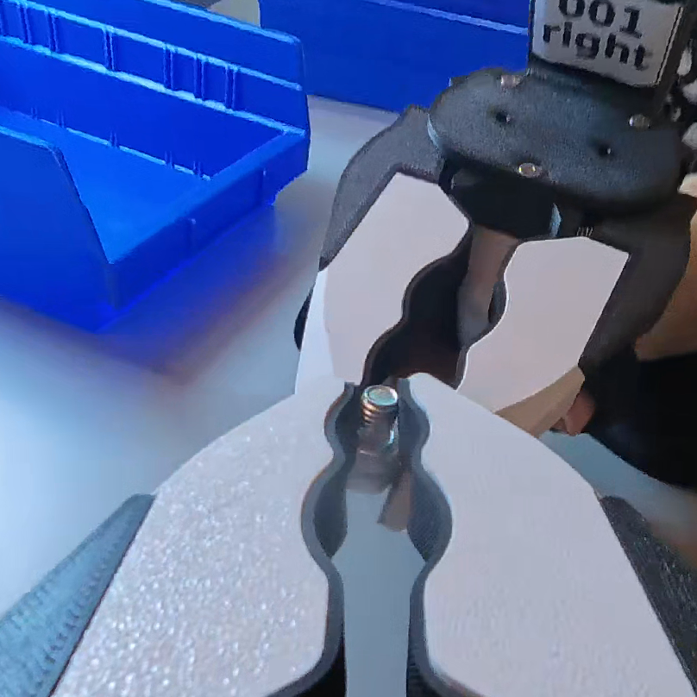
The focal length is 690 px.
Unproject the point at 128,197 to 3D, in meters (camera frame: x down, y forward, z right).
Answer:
(-0.094, 0.480, -0.143)

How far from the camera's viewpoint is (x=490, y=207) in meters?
0.203

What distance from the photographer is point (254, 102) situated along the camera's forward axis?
1.580 feet

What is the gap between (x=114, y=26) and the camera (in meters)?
0.501

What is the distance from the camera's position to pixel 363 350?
0.523 ft

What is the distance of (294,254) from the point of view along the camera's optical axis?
0.456m

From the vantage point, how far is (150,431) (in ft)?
1.036

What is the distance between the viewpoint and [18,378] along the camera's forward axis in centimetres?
33.3

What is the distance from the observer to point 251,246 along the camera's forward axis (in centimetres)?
45.8

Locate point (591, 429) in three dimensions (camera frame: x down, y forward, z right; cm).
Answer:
(4.3, 34.9, 12.5)

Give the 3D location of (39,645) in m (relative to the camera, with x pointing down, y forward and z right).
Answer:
(0.032, 0.072, -0.033)

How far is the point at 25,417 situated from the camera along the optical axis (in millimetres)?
314
